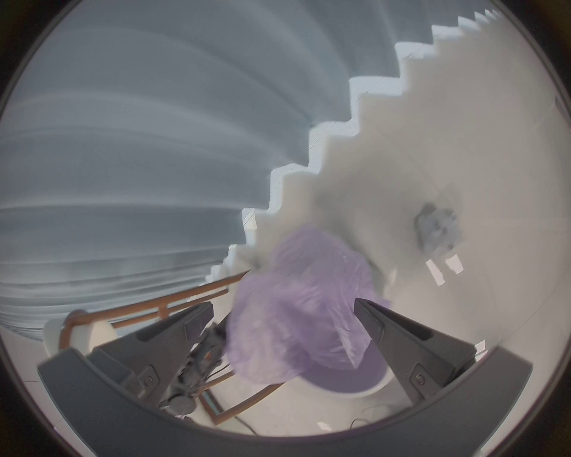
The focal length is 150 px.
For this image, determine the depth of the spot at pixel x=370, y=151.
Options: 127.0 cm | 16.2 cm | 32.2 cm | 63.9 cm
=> 32.2 cm
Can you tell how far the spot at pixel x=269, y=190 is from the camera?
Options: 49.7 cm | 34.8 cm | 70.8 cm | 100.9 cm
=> 49.7 cm
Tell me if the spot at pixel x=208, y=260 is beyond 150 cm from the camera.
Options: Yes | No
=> No
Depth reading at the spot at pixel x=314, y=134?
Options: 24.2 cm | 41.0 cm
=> 41.0 cm
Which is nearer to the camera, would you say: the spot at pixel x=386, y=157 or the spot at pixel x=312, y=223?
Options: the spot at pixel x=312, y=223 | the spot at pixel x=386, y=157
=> the spot at pixel x=386, y=157
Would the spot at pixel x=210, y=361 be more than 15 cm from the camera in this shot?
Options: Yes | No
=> Yes
